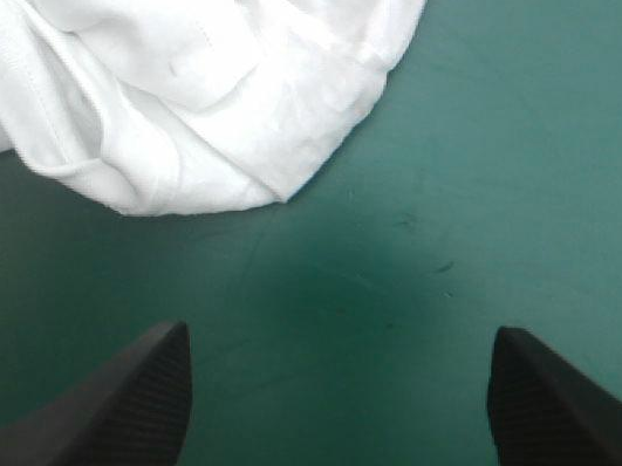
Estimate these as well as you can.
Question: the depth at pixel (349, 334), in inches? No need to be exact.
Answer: 9 in

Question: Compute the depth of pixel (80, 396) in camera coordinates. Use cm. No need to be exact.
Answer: 9 cm

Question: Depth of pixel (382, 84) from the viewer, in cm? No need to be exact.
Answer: 21 cm

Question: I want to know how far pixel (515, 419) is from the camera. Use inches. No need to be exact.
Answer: 4 in

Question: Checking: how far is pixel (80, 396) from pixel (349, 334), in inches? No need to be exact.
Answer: 6 in

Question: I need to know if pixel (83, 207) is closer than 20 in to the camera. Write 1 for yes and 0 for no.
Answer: 1

